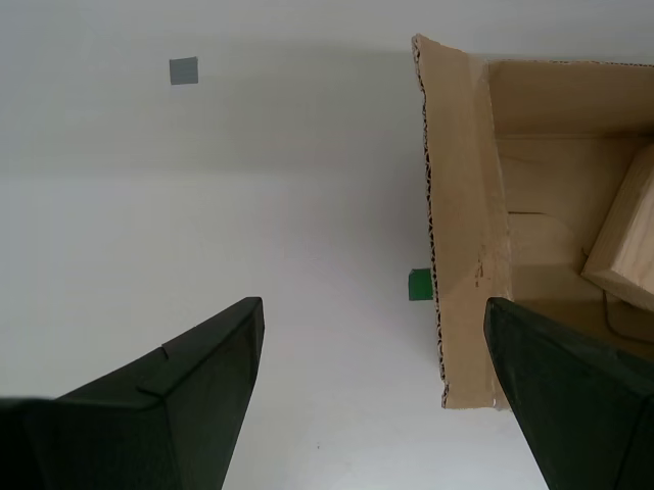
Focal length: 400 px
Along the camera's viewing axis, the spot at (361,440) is 31 centimeters out.
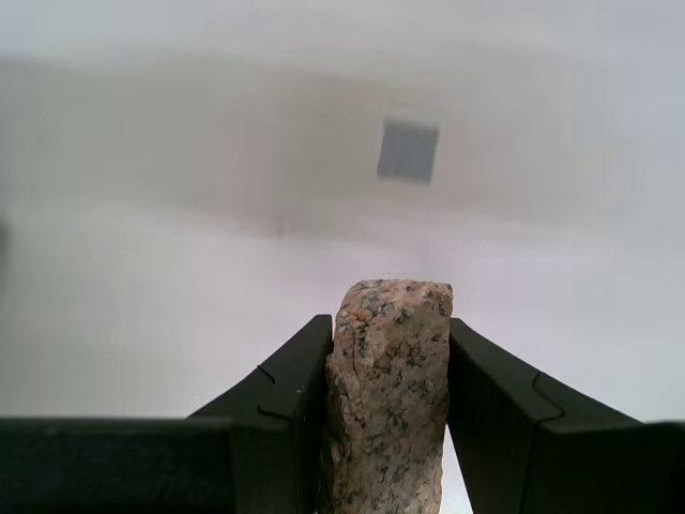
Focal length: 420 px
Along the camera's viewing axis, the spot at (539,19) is 19 centimeters out.
